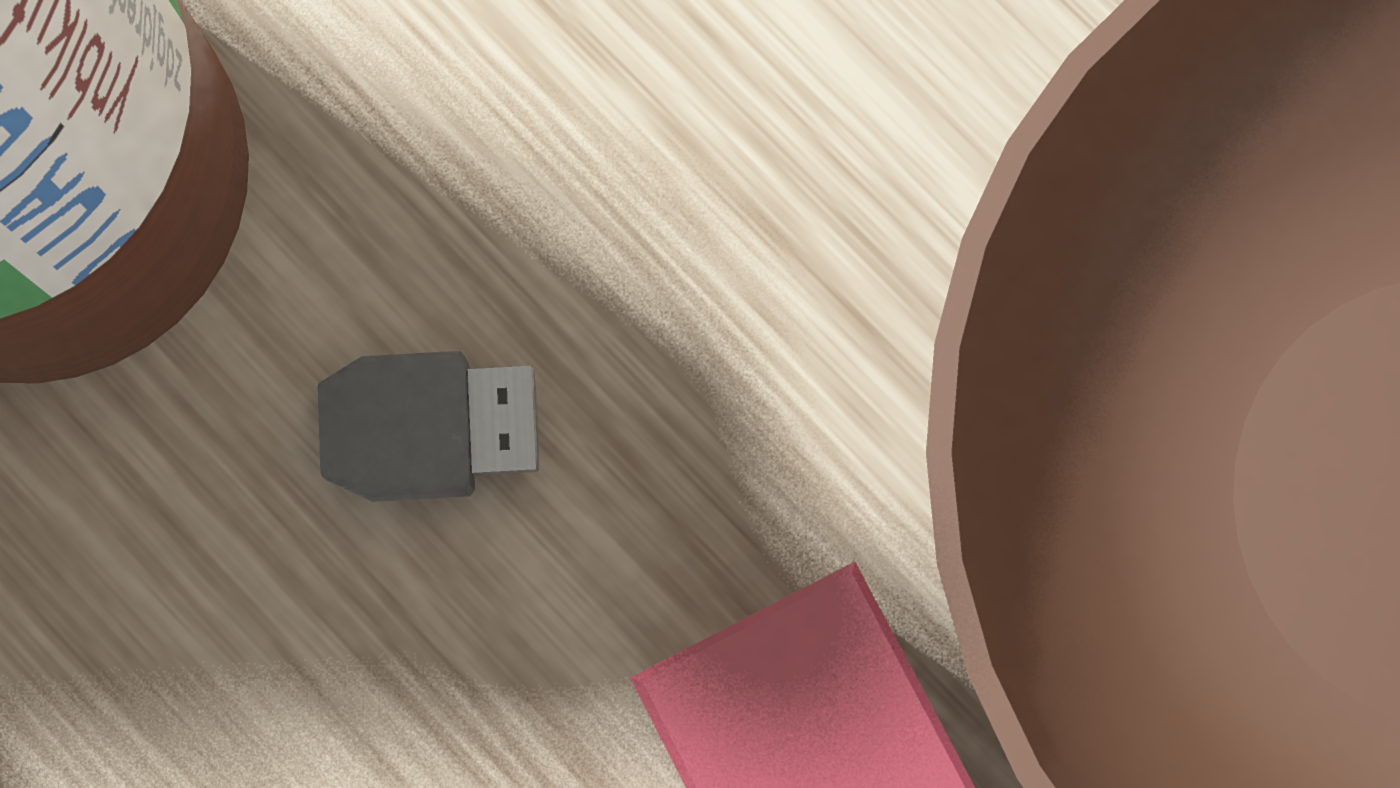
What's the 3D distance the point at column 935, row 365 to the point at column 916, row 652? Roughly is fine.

2 inches.

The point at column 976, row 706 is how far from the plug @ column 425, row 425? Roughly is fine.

3 inches.

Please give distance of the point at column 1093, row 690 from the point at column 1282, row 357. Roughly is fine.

2 inches.

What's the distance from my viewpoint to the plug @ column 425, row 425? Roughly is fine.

13 inches.

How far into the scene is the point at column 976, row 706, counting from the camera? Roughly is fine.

13 inches.

